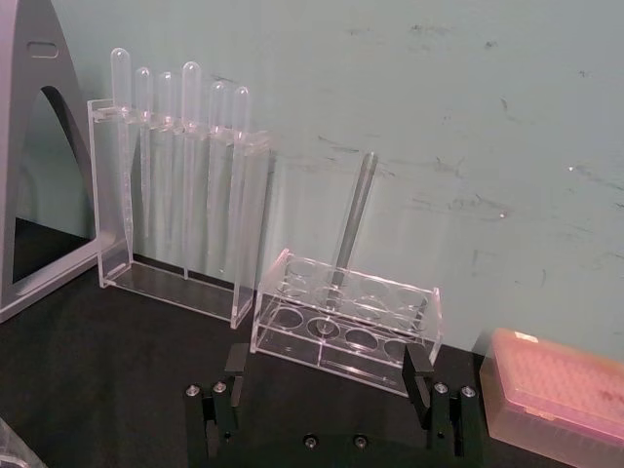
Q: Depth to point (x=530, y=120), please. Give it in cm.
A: Close to 30.6 centimetres.
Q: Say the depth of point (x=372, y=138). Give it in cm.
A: About 34.6 centimetres from the camera.
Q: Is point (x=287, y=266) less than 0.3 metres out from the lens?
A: Nope
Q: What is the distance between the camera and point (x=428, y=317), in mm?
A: Estimated at 376 millimetres.
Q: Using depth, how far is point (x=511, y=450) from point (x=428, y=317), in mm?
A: Around 125 millimetres.
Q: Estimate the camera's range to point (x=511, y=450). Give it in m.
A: Depth: 0.302 metres.
